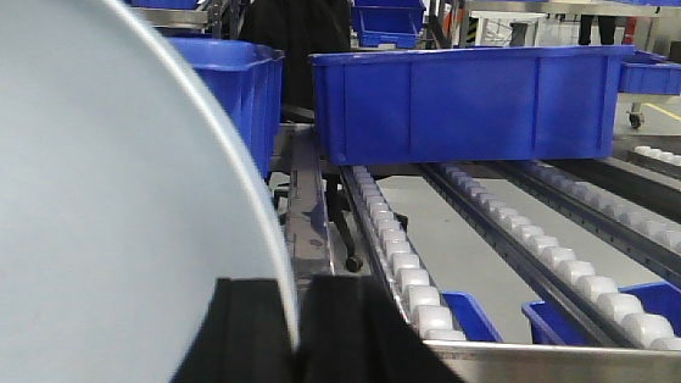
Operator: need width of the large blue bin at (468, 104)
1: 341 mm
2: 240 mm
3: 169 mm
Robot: 3
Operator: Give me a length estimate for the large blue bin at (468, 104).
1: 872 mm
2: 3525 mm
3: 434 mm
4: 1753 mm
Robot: 3
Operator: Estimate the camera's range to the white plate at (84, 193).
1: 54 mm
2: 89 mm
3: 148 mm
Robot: 3
